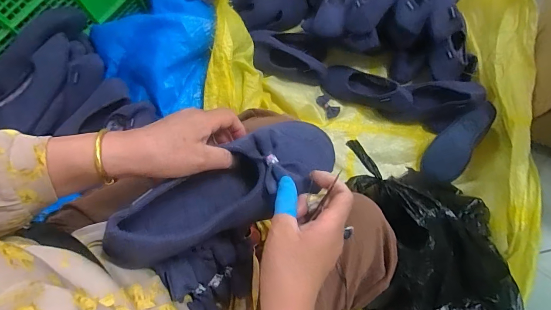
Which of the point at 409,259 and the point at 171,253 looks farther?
the point at 409,259

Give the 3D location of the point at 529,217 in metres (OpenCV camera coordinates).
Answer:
(0.554, 0.135, 0.700)

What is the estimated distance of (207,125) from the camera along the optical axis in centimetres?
33.1

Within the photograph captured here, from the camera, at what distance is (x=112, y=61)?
78.1 cm

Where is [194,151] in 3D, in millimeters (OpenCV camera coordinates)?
(-78, -3, 311)

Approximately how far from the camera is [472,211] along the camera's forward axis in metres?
0.711

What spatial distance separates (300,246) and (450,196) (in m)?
0.615

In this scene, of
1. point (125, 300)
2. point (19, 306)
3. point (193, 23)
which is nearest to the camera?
point (19, 306)

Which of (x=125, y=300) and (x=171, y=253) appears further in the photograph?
(x=171, y=253)

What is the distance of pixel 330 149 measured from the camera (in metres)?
0.365

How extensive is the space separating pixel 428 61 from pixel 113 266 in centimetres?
87.5

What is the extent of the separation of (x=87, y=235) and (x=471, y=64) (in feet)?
3.262

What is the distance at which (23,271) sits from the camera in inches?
8.08

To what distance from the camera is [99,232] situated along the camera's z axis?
1.202ft

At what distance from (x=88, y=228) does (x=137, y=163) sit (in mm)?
141

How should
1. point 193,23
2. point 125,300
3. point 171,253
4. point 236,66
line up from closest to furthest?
point 125,300, point 171,253, point 193,23, point 236,66

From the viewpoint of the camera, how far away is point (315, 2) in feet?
3.146

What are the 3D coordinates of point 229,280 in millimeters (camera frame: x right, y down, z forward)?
(-54, 149, 381)

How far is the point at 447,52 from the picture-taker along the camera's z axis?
854 millimetres

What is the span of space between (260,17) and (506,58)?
27.07 inches

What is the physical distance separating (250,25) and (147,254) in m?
0.817

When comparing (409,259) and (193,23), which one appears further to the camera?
(193,23)

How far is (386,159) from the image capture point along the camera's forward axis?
872 millimetres
